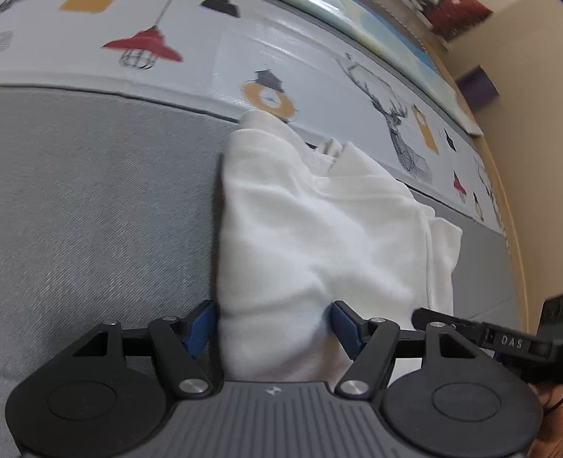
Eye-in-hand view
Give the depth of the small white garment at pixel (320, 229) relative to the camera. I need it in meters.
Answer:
It's about 0.174 meters away.
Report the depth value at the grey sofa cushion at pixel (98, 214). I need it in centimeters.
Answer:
About 13.5 centimeters.
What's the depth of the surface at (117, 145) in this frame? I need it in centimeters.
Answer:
Looks like 15.2 centimeters.
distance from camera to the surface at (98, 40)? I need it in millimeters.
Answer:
The depth is 165 millimeters.
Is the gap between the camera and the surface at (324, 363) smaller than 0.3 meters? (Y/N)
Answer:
Y
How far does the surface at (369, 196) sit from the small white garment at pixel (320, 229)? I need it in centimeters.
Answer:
About 6.0 centimeters apart.
